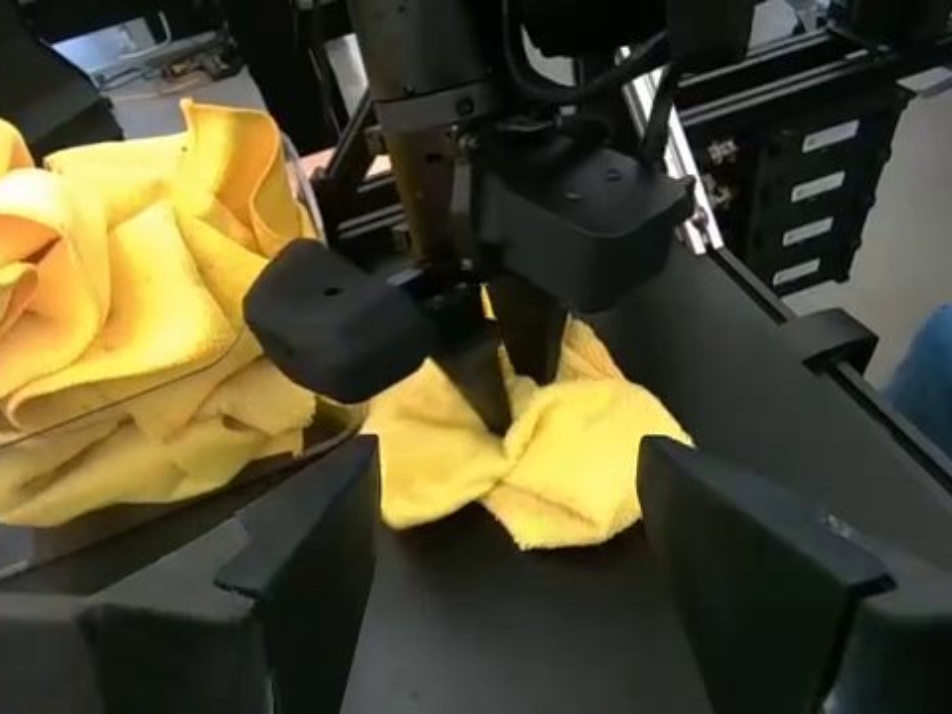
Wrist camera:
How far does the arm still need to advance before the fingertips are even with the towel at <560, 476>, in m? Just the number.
0.132
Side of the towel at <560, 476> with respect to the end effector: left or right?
right
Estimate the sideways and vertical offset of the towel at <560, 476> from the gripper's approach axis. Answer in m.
0.032 to the right, 0.076 down
